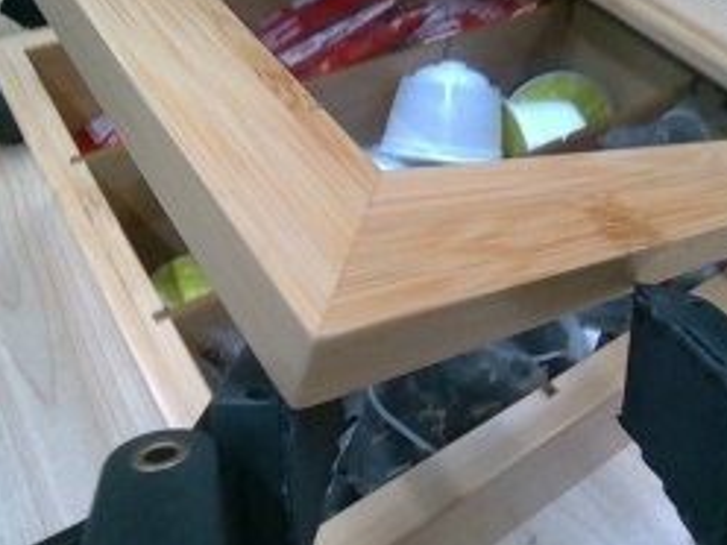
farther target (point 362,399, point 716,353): point 362,399
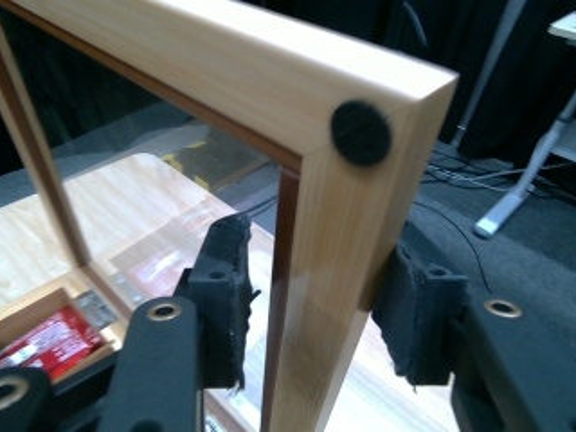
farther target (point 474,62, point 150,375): point 474,62
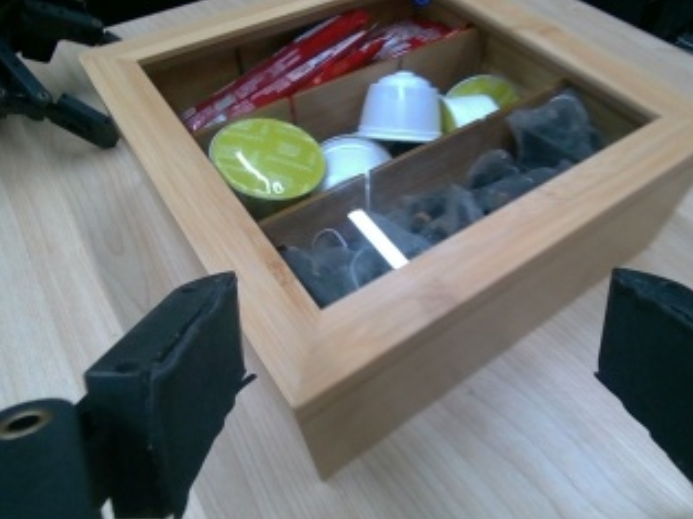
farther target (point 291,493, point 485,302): point 291,493
